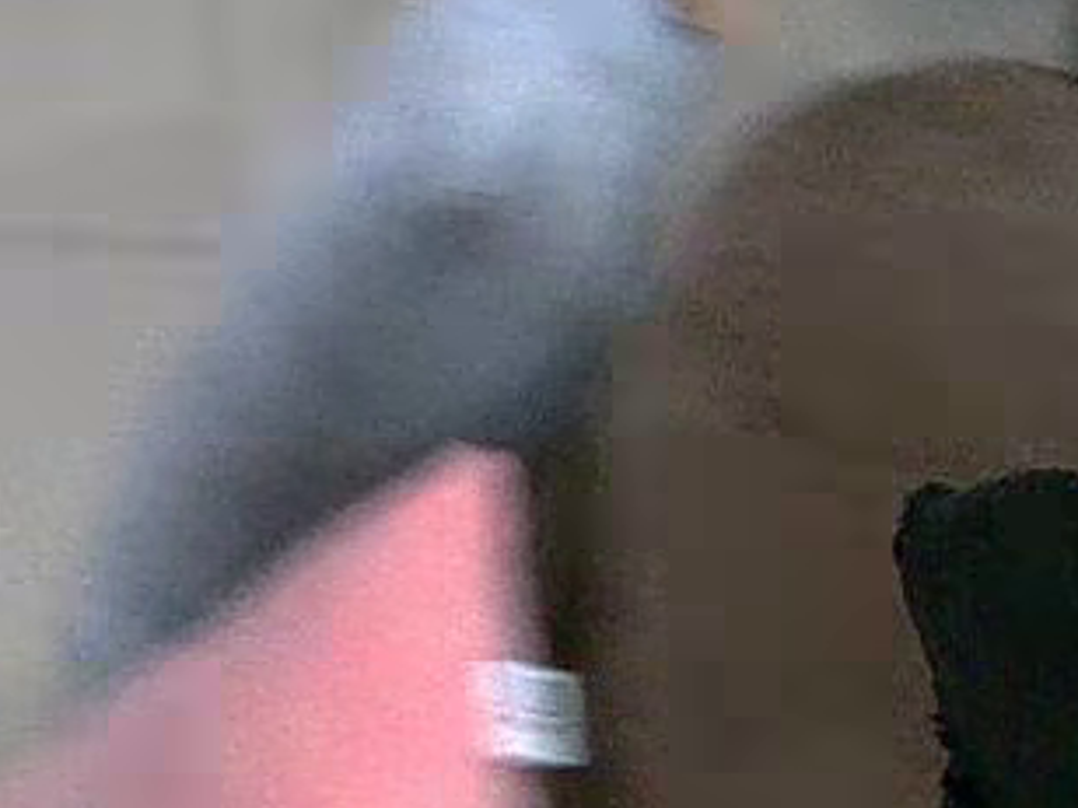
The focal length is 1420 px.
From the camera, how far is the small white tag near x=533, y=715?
0.367 m
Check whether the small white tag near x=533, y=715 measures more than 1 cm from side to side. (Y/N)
Y
